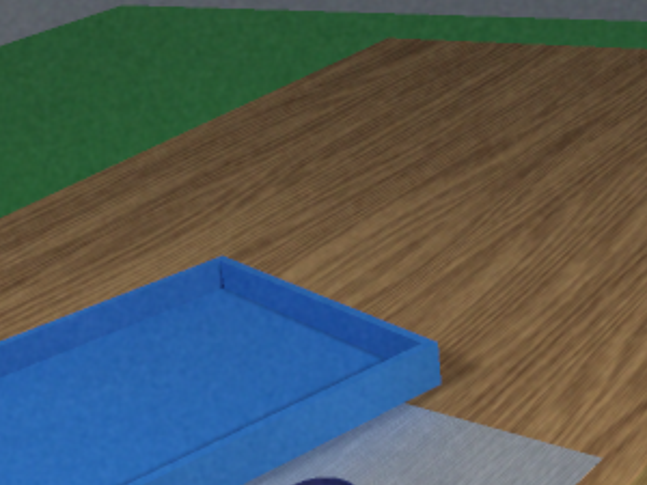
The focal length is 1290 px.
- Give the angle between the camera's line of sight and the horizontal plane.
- 21°.
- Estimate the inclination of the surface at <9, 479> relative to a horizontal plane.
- 0°.
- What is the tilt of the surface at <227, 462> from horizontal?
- 90°.
